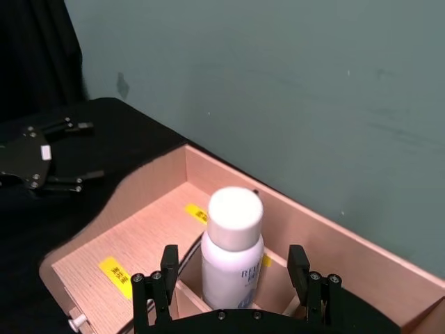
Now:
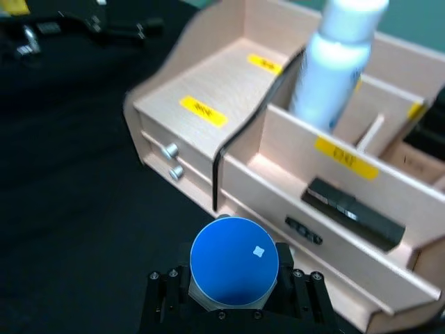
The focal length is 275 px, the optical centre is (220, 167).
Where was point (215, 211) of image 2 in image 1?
out of view
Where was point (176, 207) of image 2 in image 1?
out of view
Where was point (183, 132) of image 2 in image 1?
[89, 306]
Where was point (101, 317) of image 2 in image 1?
out of view
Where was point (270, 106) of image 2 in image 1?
[178, 284]
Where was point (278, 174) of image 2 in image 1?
out of view
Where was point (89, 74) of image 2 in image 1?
[49, 199]
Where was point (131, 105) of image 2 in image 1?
[48, 265]
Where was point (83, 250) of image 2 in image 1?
out of view
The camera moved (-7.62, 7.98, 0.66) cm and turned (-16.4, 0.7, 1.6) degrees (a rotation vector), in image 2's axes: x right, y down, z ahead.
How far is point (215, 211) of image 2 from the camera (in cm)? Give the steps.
Same point in image 1: out of view, so can't triangulate
Depth by eye ≈ 27.3 cm
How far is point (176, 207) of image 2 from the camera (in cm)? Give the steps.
Same point in image 1: out of view, so can't triangulate
Depth by eye ≈ 28.4 cm
